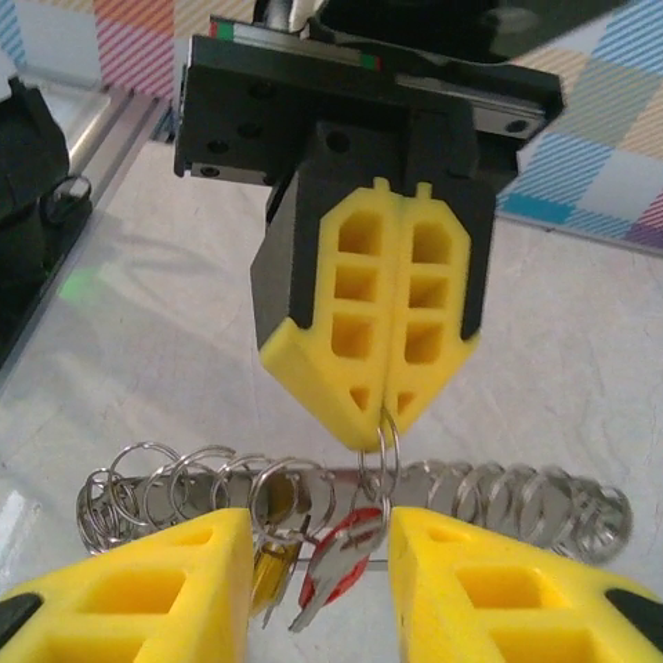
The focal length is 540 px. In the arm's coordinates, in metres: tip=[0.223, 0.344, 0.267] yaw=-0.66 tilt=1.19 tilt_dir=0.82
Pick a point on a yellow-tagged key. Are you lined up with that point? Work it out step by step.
Yellow-tagged key: at (274, 565)
Where the gripper would land if lowered straight down: below the image
Gap right in the image ≈ 0.001 m
Gap up in the image ≈ 0.013 m
Image right, in the arm's axes = (cos(yaw), sin(yaw)) = (cos(-0.66), sin(-0.66)) = (0.790, -0.613)
Image up, in the arm's axes = (-sin(yaw), cos(yaw)) = (0.613, 0.790)
Move = gap right * image right + gap up * image up = 0.001 * (0.790, -0.613) + 0.013 * (0.613, 0.790) = (0.009, 0.010) m
Goal = tip + move = (0.223, 0.344) + (0.009, 0.010) = (0.232, 0.354) m
Distance to move = sqrt(0.009^2 + 0.010^2) = 0.013 m
Lined up (within 0.02 m)? 0.013 < 0.02, so yes
